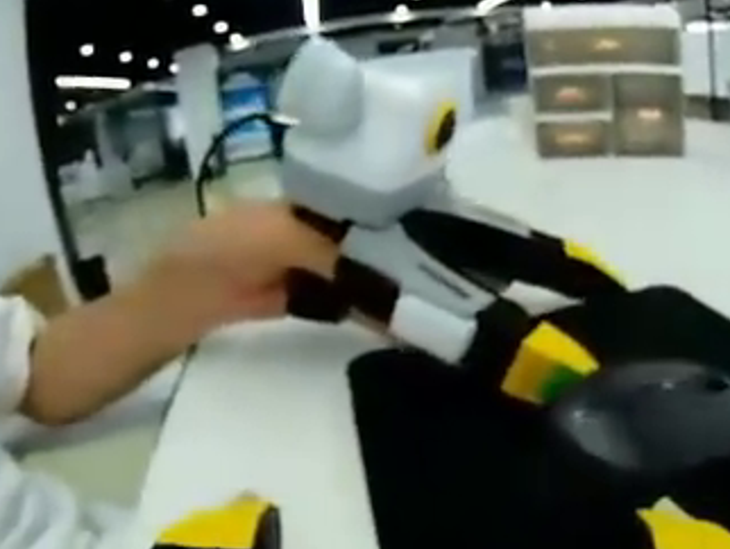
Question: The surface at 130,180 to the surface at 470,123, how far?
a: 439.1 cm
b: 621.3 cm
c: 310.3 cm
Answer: b

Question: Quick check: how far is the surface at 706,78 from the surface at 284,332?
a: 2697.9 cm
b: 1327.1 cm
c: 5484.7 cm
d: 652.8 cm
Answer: d

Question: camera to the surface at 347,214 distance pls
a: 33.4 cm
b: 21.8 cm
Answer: b

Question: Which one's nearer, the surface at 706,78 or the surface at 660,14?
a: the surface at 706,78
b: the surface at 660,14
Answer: b

